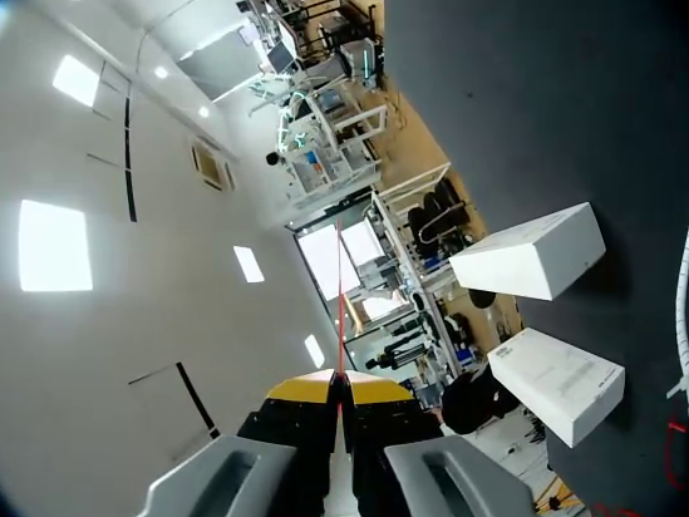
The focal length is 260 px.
ok so the spot at pixel (305, 372) and the spot at pixel (331, 239), which one is further away from the camera in this shot
The spot at pixel (305, 372).

What's the depth to the spot at pixel (365, 353), in centimetres?
603 cm.

please estimate depth for the spot at pixel (288, 284)
Report lengths in centimetres.
512 cm.

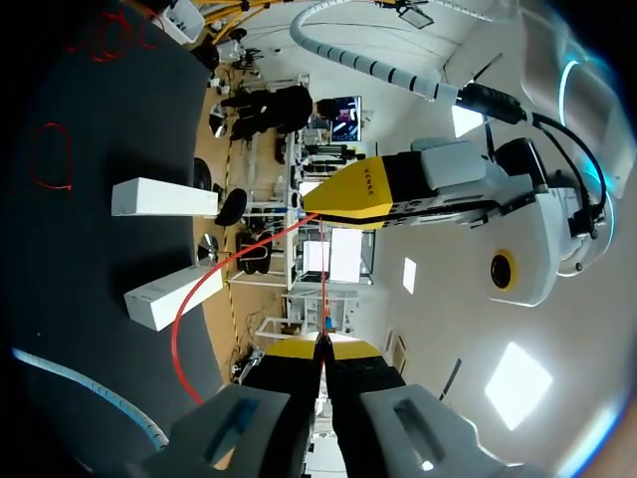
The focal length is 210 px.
ok so the spot at pixel (289, 185) and the spot at pixel (331, 294), which one is further away from the camera in this shot
The spot at pixel (331, 294).

What's the depth to the spot at pixel (430, 119), in centimetres?
259 cm.

please estimate depth for the spot at pixel (400, 101)
Report lengths in centimetres.
305 cm.

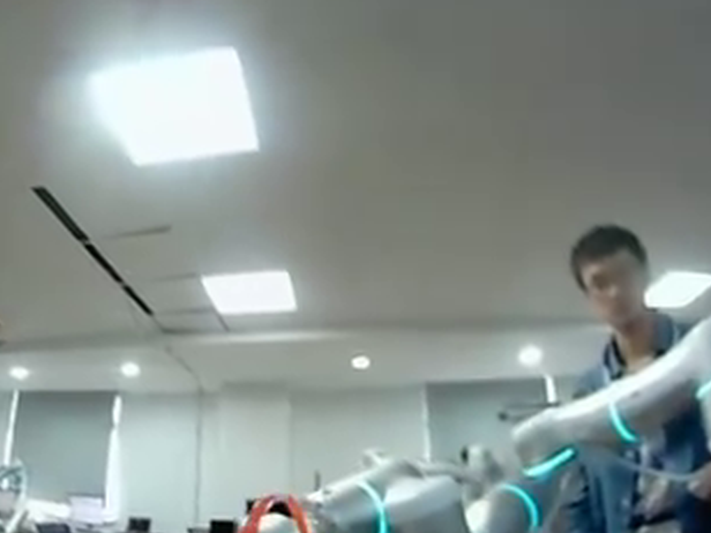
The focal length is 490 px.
ok so the spot at pixel (238, 388) and the spot at pixel (61, 74), which one is further away from the camera in this shot
The spot at pixel (238, 388).

What's the depth to the spot at pixel (296, 8), in centimetres?
156 cm.

please estimate depth for the spot at pixel (506, 317)
Report lengths in centimetres.
431 cm.

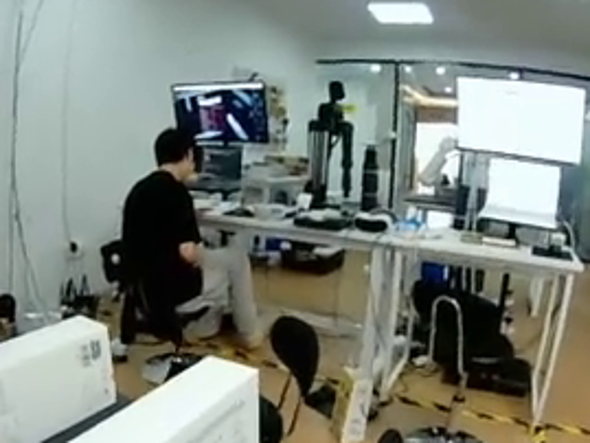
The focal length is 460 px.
ok so the spot at pixel (369, 345) and the spot at pixel (290, 288), which one is further away from the camera in this shot
The spot at pixel (290, 288).

What's the depth to the spot at pixel (580, 191), in centimetres?
492 cm.

please estimate depth for the spot at pixel (218, 330)
Report lengths in centimetres.
269 cm.

